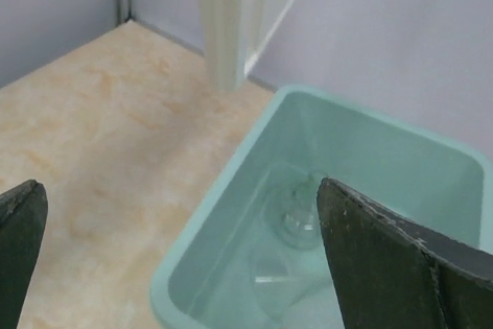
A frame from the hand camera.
distance gripper fingertips→the pale teal plastic bin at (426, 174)?
approx. 38.6 cm
